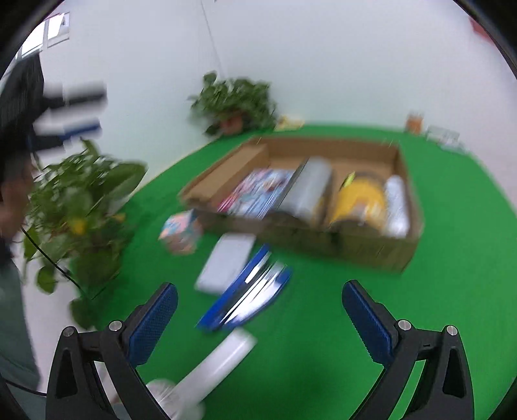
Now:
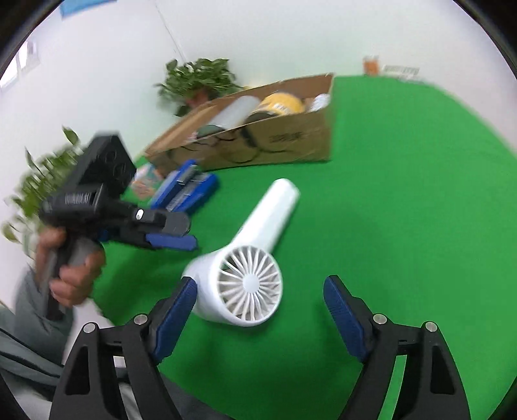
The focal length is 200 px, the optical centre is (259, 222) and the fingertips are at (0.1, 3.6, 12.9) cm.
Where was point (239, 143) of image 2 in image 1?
[322, 242]
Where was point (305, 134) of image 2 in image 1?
[394, 250]
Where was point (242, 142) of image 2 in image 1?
[325, 242]
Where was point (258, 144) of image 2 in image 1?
[343, 248]
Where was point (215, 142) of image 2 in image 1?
[293, 232]
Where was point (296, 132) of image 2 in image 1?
[386, 247]
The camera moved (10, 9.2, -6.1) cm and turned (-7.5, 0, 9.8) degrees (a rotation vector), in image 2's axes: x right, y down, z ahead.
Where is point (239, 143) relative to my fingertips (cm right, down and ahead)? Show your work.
Same point in image 1: (322, 242)
Lens distortion: small
With the camera's turn undone = (322, 242) rotated by (7.5, 0, -9.8) degrees = (322, 205)
Shift in x = 322 - 239 = 83 px
Pixels from centre = 322 - 259 = 63 px
Depth = (focal length · move right - pixels from centre · move ahead) / shift = (200 · 10 - 63 · (-6.1)) / 83 = (2000 - (-384.3)) / 83 = 2384.3 / 83 = 28.7 cm
Right of the camera ≈ -3.0 cm
Down from the camera ≈ -11.9 cm
Offset = (right, down, depth) - fingertips = (-3.0, -11.9, 28.7) - (0.1, 3.6, 12.9) = (-3.1, -15.5, 15.8) cm
Between the fingers? no
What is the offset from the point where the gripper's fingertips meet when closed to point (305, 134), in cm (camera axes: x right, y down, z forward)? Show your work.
Same point in image 1: (394, 250)
Lens distortion: too large to triangulate
Depth ≈ 23.4 cm
Right of the camera ≈ 5.9 cm
Down from the camera ≈ -11.3 cm
Offset = (right, down, depth) - fingertips = (5.9, -11.3, 23.4) - (0.1, 3.6, 12.9) = (5.8, -14.9, 10.5) cm
Between the fingers? no
